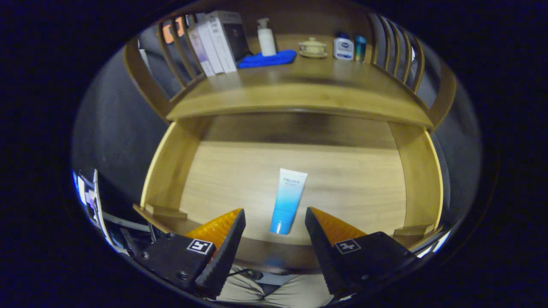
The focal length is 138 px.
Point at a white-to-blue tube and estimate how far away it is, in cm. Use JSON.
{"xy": [288, 201], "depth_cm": 20.2}
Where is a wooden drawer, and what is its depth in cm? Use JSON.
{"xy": [171, 171], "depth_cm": 21.2}
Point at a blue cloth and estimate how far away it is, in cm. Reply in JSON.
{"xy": [267, 59], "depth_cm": 26.1}
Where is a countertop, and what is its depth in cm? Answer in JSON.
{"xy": [299, 92], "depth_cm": 17.9}
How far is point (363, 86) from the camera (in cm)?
18.4
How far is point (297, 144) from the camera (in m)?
0.271
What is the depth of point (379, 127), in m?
0.268
